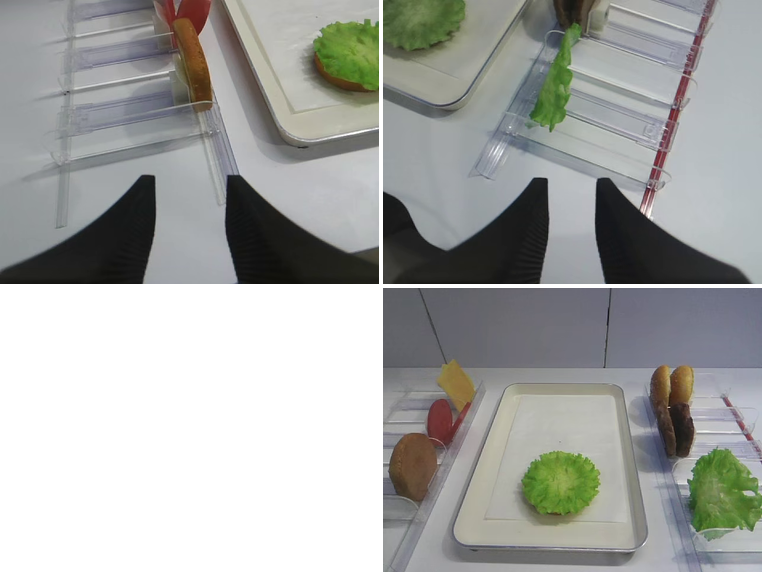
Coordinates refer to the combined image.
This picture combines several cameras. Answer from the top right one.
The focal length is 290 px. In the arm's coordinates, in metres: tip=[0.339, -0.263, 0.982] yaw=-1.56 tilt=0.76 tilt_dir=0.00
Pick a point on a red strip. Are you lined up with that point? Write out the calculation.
Red strip: pixel (678, 106)
Where the gripper would land if it went straight down: (570, 225)
Gap right in the image ≈ 0.129 m
Gap up in the image ≈ 0.137 m
Image right, in the arm's axes = (cos(yaw), sin(yaw)) = (cos(-1.56), sin(-1.56)) = (0.011, -1.000)
Image up, in the arm's axes = (-sin(yaw), cos(yaw)) = (1.000, 0.011)
Move = gap right · image right + gap up · image up = 0.129 · (0.011, -1.000) + 0.137 · (1.000, 0.011) = (0.138, -0.127) m
Goal = tip + move = (0.339, -0.263) + (0.138, -0.127) = (0.477, -0.390) m
Distance to move = √(0.138² + (-0.127)²) = 0.188 m
Lined up (within 0.02 m)? 0.188 ≥ 0.02, so no
